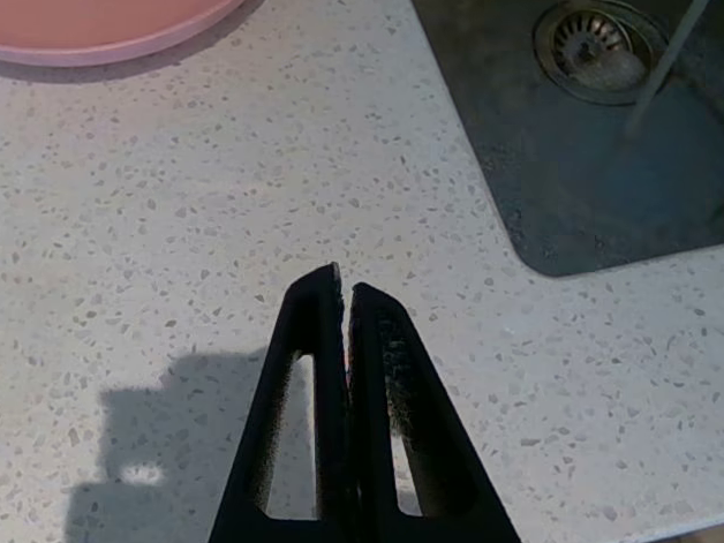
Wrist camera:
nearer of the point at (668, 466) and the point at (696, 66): The point at (668, 466).
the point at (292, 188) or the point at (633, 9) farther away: The point at (633, 9).
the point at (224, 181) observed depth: 32 cm.
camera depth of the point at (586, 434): 29 cm.
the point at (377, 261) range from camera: 31 cm.
